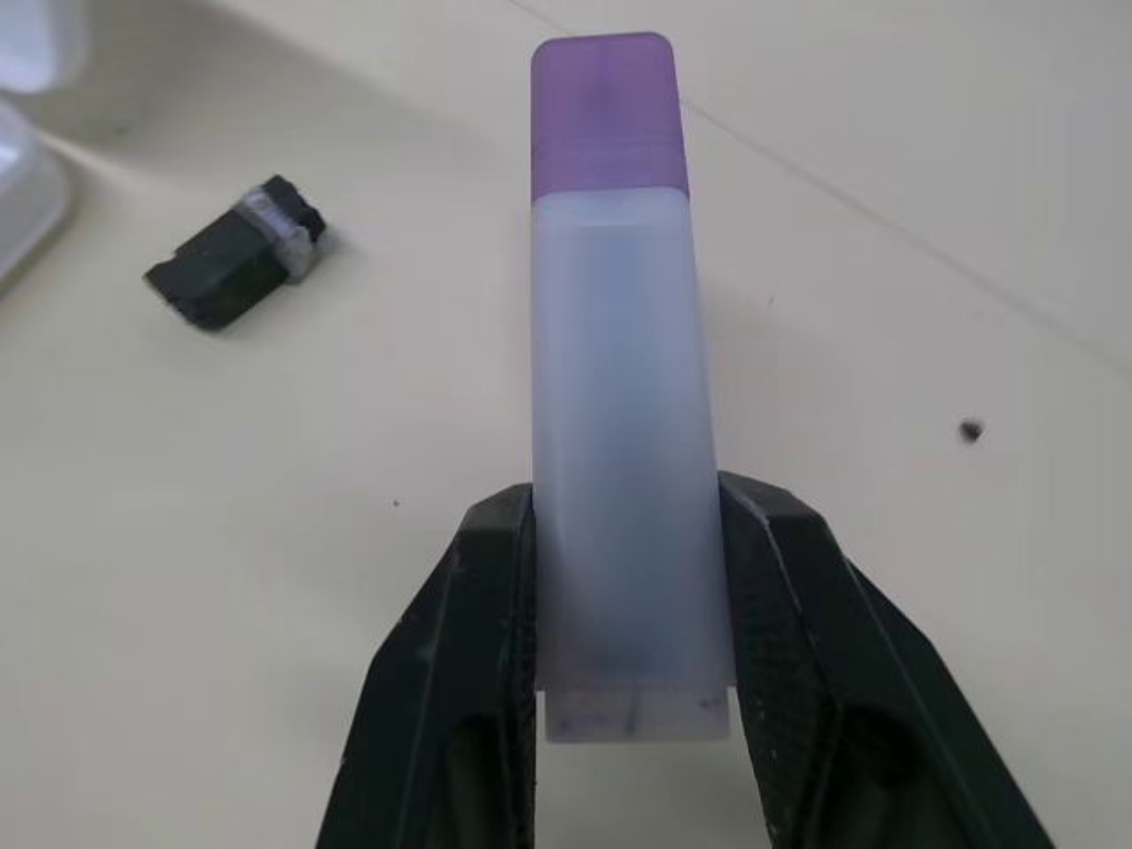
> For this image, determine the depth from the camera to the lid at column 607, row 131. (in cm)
The depth is 10 centimeters.
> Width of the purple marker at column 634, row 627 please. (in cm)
Approximately 2 centimeters.
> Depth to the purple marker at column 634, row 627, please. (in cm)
Its depth is about 8 centimeters.
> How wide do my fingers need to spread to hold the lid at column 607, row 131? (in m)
That'd be about 0.02 meters.
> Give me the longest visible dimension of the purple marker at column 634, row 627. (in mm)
About 102 millimeters, I think.
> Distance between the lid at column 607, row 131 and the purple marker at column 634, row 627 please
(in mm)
That's roughly 71 millimeters.
